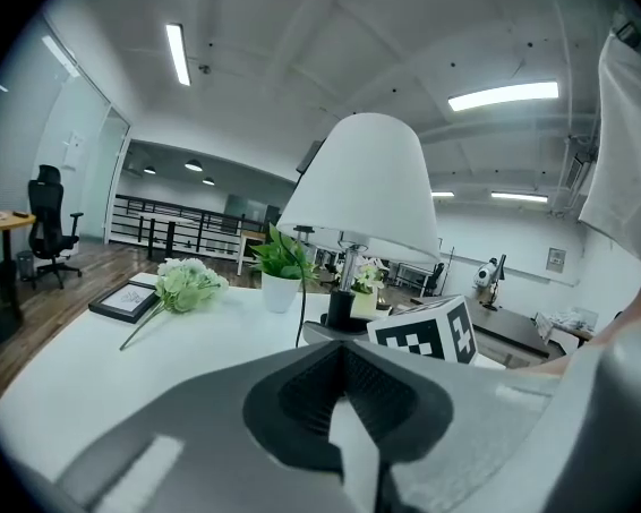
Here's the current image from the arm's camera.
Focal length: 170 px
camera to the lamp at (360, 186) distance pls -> The lamp at (360, 186) sits about 0.4 feet away.
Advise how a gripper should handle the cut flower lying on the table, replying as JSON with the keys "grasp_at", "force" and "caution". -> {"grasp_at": "the stem", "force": "light", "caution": "avoid squeezing the petals"}
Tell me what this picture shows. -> A gripper's wide-angle view shows a white table in an office-like room, holding a lamp, plants, a cut flower, a dark frame and a block with black-and-white markers.
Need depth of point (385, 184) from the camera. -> That's 0.4 feet.
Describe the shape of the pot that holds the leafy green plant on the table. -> It is round and tapers slightly towards the bottom, like a small bucket.
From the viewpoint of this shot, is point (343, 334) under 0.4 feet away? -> no
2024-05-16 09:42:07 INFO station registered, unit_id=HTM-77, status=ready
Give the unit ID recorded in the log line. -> HTM-77
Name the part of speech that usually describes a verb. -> An adverb
